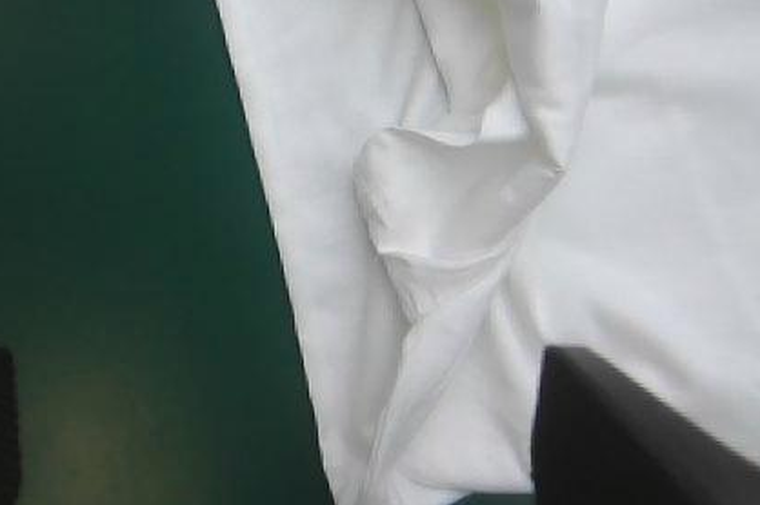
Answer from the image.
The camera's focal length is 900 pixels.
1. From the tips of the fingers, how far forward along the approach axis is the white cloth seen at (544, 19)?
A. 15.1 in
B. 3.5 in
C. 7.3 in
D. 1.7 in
C
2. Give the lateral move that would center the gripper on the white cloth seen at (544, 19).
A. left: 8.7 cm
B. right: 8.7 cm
B
